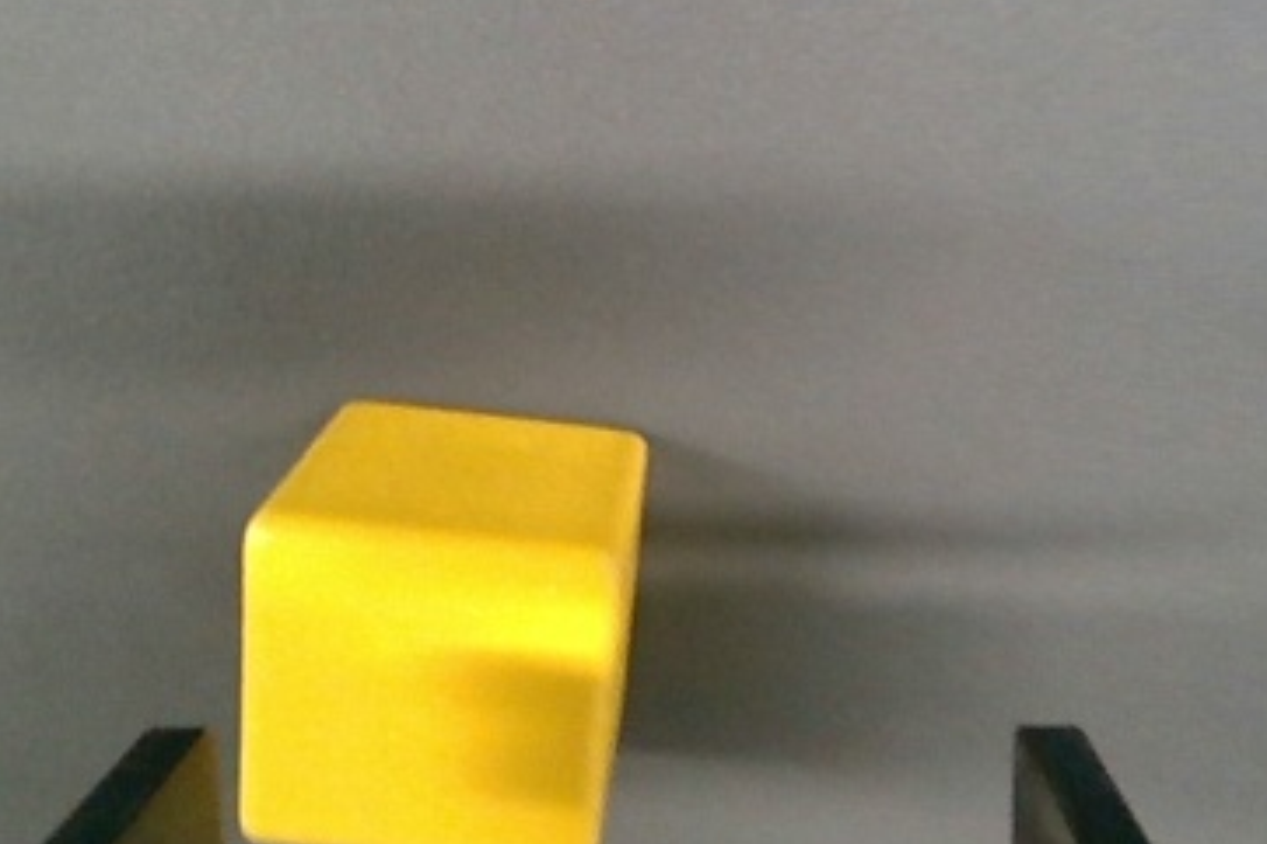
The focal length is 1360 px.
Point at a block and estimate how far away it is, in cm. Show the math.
Location: (439, 569)
Opposite edges: (244, 616), (624, 657)
Size in pixels = sqrt((624 - 244)^2 + (657 - 616)^2) = 382 px
Actual size ≈ 4.8 cm
Distance from the camera = focal length * actual size / size in pixels = 1360 * 4.8 / 382 = 17.1 cm
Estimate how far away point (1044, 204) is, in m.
0.21
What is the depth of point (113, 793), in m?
0.13
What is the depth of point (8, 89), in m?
0.21
